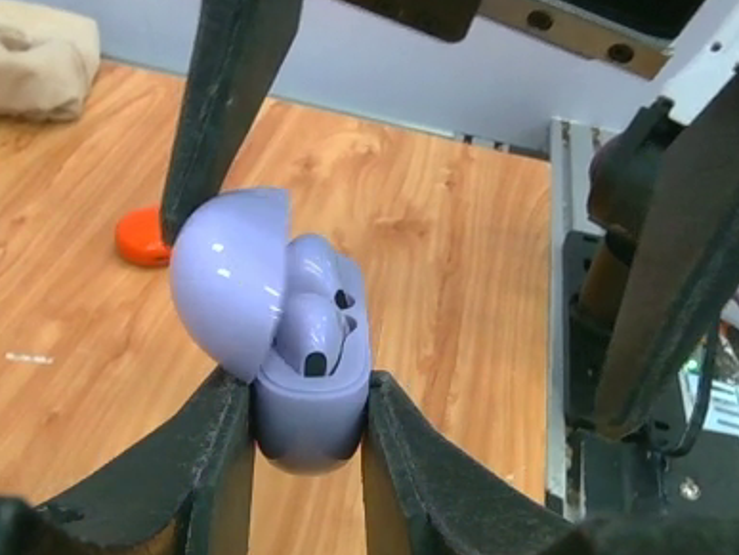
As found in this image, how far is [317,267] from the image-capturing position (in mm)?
140

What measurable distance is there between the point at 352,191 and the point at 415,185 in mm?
56

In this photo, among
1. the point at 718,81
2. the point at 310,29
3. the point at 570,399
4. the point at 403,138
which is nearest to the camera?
the point at 718,81

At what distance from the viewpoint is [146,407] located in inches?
15.62

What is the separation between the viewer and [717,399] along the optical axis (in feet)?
1.582

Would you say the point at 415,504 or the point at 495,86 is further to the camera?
the point at 495,86

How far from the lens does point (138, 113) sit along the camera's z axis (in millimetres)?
642

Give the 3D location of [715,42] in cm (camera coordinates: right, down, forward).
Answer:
(18.3, -12.5, 41.1)

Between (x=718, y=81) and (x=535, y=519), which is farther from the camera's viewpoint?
(x=718, y=81)

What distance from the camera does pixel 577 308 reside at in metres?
0.506

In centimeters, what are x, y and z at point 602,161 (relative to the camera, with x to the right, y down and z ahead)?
(13.3, -6.7, 44.2)

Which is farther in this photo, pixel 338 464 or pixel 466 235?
pixel 466 235

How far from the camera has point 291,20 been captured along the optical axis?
15.7cm

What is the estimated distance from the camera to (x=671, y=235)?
0.482 ft

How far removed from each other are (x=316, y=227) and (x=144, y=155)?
159 millimetres

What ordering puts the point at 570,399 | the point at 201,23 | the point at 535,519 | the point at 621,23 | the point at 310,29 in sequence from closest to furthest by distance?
the point at 535,519
the point at 201,23
the point at 621,23
the point at 570,399
the point at 310,29

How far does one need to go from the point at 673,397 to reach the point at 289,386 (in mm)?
401

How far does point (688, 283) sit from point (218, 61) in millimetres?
88

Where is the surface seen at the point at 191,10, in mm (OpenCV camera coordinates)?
(-185, -278, 765)

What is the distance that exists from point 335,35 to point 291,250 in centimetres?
65.5

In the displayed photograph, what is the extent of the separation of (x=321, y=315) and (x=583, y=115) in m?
0.692

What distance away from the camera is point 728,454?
44.1 cm

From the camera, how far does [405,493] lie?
0.275 feet
